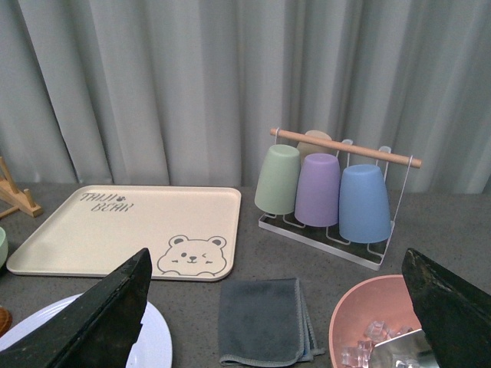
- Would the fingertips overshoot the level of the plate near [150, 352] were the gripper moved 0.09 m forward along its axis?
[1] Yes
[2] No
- [2]
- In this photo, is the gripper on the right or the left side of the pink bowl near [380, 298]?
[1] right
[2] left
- [2]
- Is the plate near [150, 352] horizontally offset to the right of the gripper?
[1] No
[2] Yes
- [1]
